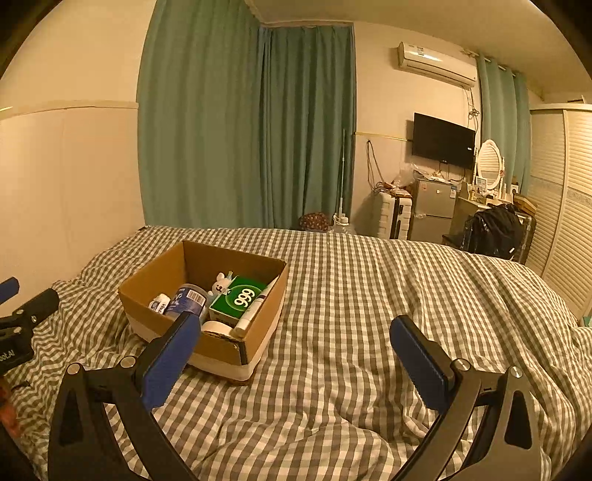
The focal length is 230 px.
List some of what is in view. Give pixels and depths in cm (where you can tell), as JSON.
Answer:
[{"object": "checked bedspread", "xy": [352, 296], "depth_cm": 44.3}, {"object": "cardboard box", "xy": [159, 274], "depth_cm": 35.6}, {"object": "dark blue can", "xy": [187, 300], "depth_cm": 30.4}, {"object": "small white plush toy", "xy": [221, 283]}, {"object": "white tube", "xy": [254, 309], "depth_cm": 28.5}]

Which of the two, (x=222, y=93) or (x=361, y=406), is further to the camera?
(x=222, y=93)

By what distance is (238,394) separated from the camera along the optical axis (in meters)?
0.257

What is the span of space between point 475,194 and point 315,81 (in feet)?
6.440

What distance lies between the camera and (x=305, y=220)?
2.338 metres

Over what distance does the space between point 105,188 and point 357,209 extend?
2.129 metres

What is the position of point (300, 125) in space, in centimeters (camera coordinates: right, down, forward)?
(5.5, -122.9, 206.8)

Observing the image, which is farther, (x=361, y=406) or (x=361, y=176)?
(x=361, y=176)

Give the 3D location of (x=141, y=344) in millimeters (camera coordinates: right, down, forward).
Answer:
(-258, 161, 293)

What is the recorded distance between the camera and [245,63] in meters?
1.467

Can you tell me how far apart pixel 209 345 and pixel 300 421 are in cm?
14.6

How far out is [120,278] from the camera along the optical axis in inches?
17.07

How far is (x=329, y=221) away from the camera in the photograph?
7.754 ft

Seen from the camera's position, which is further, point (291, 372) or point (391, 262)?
point (391, 262)

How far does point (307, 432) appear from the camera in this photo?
0.205 metres

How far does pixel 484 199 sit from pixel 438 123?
2.865 ft

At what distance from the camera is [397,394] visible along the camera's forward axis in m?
0.239

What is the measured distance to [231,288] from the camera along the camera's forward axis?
0.348 m
